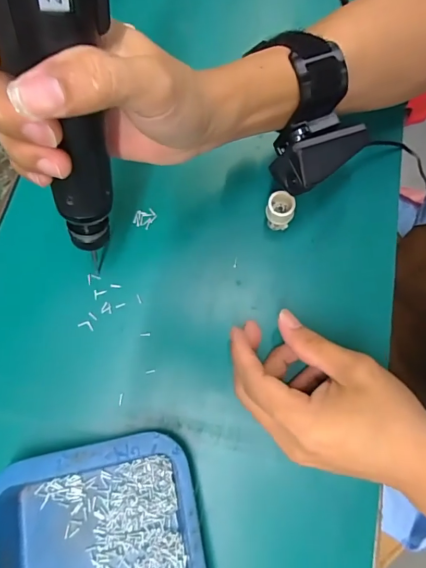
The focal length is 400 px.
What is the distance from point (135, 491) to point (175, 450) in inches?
1.58

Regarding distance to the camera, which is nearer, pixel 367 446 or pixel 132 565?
pixel 367 446

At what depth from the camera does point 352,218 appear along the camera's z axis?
30.6cm

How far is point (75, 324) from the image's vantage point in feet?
0.972

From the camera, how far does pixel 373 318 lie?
0.304 metres

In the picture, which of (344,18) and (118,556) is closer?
(344,18)

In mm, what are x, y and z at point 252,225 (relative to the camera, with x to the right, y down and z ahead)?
(32, -49, 312)

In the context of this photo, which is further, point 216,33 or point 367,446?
point 216,33

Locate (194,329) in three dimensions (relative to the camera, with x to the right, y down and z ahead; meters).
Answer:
(-0.013, 0.030, 0.302)

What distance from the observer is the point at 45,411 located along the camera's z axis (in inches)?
11.12

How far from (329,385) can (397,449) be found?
0.046 m

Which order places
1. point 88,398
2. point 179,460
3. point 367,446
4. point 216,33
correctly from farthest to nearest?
point 216,33 > point 88,398 > point 179,460 > point 367,446

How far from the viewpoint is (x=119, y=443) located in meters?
0.259

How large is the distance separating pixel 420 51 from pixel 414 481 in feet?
0.849

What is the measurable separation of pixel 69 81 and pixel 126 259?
0.176m

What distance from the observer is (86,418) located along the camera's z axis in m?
0.283

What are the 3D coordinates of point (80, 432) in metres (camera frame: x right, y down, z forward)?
(-0.088, 0.096, 0.282)

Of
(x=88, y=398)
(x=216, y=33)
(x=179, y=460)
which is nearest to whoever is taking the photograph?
(x=179, y=460)

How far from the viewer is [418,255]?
361 millimetres

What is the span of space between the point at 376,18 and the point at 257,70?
0.089m

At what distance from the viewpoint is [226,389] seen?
0.953ft

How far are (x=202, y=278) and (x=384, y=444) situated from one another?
0.523ft

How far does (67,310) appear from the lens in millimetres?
298
